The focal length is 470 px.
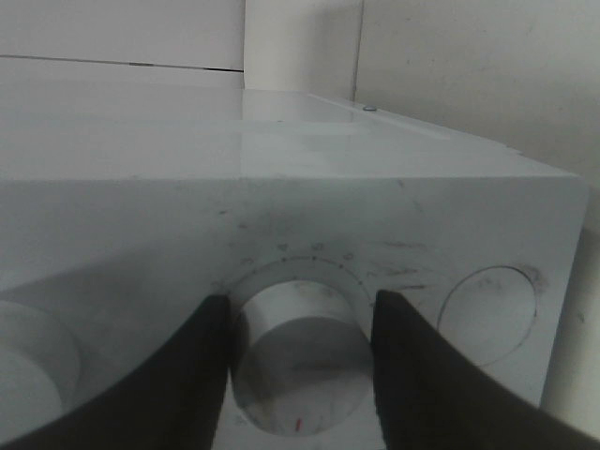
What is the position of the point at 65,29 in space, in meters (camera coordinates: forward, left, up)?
(0.756, 0.375, 0.284)

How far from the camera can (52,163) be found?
0.115 metres

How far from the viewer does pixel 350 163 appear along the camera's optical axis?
5.48 inches

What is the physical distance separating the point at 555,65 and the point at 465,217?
0.089 m

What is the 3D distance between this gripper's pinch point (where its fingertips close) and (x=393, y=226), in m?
0.038

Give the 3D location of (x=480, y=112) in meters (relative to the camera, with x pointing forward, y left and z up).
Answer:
(0.226, -0.087, 0.046)

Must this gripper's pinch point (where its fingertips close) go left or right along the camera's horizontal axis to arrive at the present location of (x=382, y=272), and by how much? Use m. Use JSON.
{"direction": "right", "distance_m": 0.023}

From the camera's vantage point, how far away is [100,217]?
0.362ft

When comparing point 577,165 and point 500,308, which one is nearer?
point 500,308

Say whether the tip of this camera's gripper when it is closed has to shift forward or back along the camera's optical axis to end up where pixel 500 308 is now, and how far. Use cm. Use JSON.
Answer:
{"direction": "forward", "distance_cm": 2.8}

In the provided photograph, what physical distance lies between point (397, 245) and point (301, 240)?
29mm

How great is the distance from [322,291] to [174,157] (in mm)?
55

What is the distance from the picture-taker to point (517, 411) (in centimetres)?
6.9

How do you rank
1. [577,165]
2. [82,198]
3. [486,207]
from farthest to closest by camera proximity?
1. [577,165]
2. [486,207]
3. [82,198]

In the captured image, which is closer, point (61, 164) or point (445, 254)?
point (61, 164)

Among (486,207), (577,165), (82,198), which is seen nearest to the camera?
(82,198)

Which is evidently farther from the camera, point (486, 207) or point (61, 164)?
point (486, 207)

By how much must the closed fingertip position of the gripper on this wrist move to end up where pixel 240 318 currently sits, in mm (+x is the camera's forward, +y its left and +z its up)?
(1, 15, 2)

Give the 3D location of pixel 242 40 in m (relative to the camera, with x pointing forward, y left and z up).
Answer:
(0.874, 0.106, 0.309)

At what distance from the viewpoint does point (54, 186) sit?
4.17 inches

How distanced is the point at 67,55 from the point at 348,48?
57.0 centimetres

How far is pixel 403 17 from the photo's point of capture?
0.991 ft

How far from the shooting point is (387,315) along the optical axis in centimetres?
10.4

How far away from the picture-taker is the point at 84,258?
0.368ft

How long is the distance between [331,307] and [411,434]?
36 millimetres

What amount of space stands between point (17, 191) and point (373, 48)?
292 mm

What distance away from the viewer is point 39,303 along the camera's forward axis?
11.2cm
